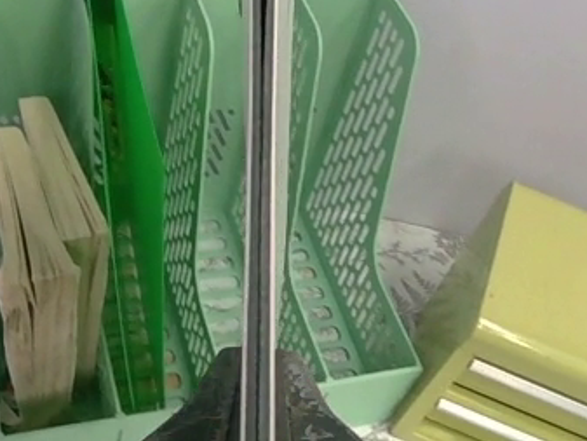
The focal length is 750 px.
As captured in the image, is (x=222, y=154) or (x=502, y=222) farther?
(x=222, y=154)

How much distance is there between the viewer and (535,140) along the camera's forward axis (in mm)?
738

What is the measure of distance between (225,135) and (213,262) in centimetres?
12.4

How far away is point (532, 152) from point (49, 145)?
0.47 metres

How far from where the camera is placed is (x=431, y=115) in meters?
0.72

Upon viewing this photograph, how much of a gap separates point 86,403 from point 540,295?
353 millimetres

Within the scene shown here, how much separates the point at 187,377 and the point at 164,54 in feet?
0.87

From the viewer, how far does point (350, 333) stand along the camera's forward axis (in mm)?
697

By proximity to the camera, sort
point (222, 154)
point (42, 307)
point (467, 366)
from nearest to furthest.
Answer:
point (42, 307), point (467, 366), point (222, 154)

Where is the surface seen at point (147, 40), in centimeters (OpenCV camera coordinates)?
(-11.3, -13.7, 58.4)

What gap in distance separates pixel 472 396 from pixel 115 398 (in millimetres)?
279

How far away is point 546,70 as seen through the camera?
0.68m

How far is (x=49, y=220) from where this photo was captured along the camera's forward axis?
0.46 metres

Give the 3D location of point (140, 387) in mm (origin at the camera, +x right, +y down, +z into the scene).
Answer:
(-117, 128, 561)

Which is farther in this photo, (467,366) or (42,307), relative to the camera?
(467,366)

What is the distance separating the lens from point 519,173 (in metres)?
0.77

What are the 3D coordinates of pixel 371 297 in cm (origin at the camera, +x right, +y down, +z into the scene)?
(6.8, 6.8, 66.0)

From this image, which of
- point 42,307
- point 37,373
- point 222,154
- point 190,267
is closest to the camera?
point 42,307

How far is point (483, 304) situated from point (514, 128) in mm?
258

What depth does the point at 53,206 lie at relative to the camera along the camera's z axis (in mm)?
468

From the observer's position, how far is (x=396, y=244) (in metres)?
0.81

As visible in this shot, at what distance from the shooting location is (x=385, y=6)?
0.61m
